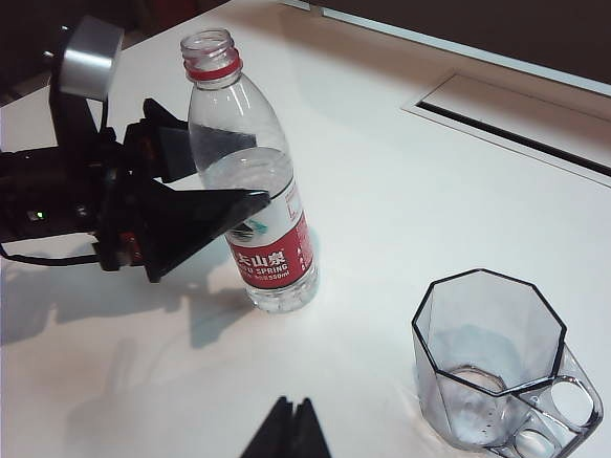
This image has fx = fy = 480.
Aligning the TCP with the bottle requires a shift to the left.
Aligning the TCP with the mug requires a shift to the right.
